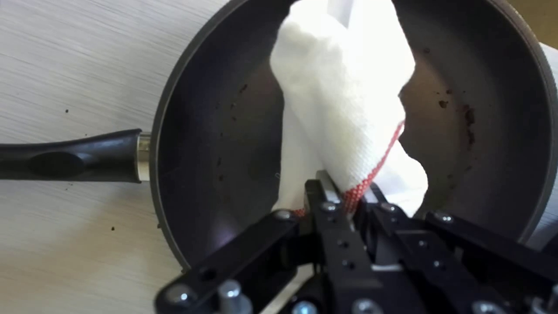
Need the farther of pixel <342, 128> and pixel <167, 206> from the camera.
Pixel <167, 206>.
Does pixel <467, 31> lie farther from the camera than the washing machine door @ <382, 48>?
I can't see the washing machine door here.
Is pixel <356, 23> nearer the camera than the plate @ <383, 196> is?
I don't see the plate anywhere in the frame.
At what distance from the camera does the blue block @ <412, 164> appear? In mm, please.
I don't see any blue block in this image.
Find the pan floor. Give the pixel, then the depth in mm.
<436, 131>, 284 mm
